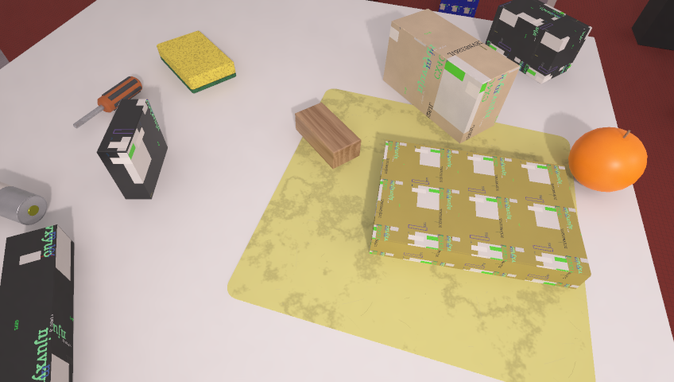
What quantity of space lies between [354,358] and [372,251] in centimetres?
10.8

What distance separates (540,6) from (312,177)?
461 millimetres

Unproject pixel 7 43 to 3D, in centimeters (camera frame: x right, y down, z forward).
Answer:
(-170.1, -76.1, 205.8)

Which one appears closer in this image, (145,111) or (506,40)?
(145,111)

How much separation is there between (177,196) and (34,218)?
0.145 metres

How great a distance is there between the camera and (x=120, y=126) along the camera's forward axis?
0.417m

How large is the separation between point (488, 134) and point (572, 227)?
176 millimetres

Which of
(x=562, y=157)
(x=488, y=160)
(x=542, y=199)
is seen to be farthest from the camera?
(x=562, y=157)

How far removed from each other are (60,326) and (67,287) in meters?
0.046

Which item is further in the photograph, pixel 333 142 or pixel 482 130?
pixel 482 130

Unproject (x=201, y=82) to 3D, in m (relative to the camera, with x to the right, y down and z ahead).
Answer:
(-0.194, -0.156, 0.571)

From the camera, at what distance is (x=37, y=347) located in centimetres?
31.5

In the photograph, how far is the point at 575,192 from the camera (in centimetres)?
48.1

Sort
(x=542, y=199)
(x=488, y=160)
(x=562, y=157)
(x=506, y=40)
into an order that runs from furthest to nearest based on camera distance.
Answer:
1. (x=506, y=40)
2. (x=562, y=157)
3. (x=488, y=160)
4. (x=542, y=199)

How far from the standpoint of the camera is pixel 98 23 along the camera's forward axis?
687 millimetres

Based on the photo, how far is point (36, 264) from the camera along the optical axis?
36.0 cm

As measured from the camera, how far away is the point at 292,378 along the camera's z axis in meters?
0.341

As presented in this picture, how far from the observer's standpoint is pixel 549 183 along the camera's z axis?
44.9 centimetres

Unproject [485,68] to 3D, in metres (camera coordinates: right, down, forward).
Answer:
(0.176, -0.145, 0.472)

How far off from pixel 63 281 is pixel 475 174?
0.431m

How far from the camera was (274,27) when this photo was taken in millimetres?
698

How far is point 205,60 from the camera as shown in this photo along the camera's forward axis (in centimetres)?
58.6

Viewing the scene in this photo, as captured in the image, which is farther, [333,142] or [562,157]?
[562,157]
